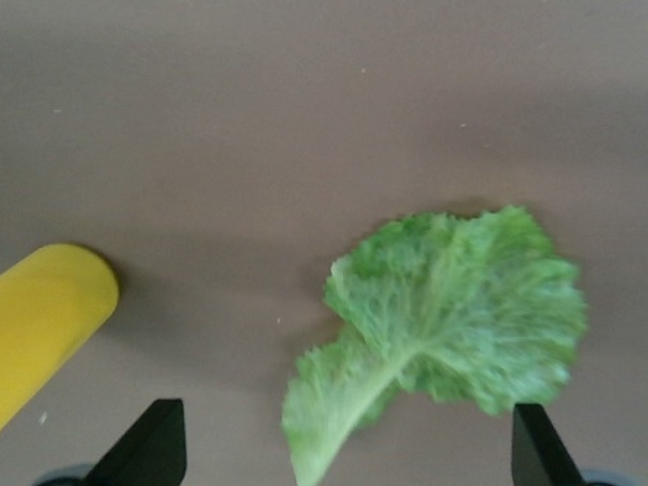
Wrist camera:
Getting the TCP in line with the yellow squeeze bottle at pixel (0,355) takes 13.4 cm to the left and 0.0 cm up.
The sideways correction needed to align the end effector with the green lettuce leaf at pixel (453,310) is 4.0 cm to the right.
Looking down the gripper's axis, the fingertips are behind the green lettuce leaf at pixel (453,310) by 9.6 cm.
The approach-axis offset between the TCP and the yellow squeeze bottle at pixel (0,355) is 4.6 cm.
